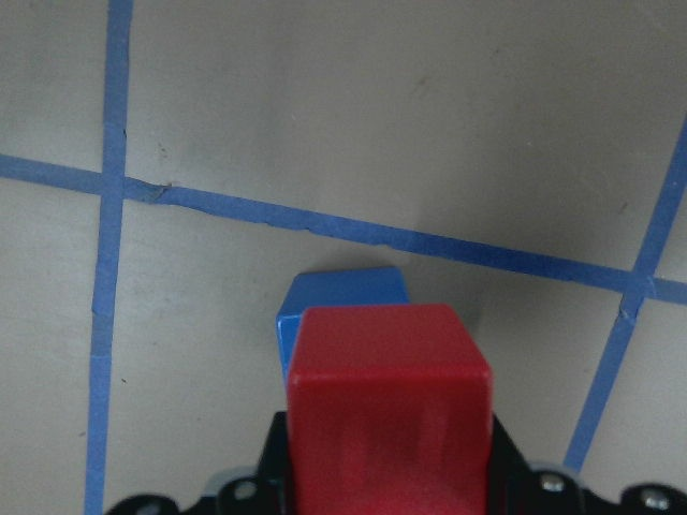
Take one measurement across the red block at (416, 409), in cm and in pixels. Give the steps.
Actual size ≈ 5.0 cm
Opposite edges: (288, 409), (491, 409)
Apparent size = 491 - 288 = 203 px
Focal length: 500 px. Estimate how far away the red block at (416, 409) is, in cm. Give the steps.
Distance from the camera = focal length · actual size / apparent size = 500 · 5.0 / 203 = 12.3 cm
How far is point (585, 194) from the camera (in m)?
0.214
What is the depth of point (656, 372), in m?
0.235
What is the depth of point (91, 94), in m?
0.209
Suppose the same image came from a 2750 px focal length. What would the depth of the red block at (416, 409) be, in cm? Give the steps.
Distance from the camera = focal length · actual size / apparent size = 2750 · 5.0 / 203 = 67.7 cm
